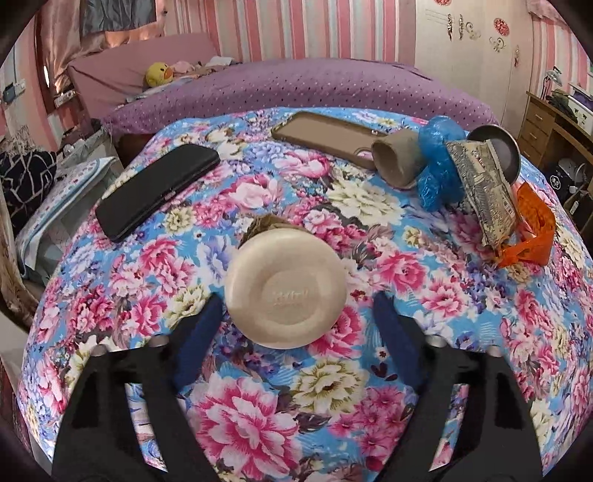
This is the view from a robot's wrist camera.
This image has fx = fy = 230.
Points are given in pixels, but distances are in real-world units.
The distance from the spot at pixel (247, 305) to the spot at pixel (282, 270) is 2.2 centimeters.
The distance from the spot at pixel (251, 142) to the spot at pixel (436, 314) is 26.3 centimeters.
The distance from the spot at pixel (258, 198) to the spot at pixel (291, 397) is 15.7 centimeters.
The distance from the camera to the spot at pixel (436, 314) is 11.6 centimeters.
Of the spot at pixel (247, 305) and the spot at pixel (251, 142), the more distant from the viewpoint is the spot at pixel (251, 142).
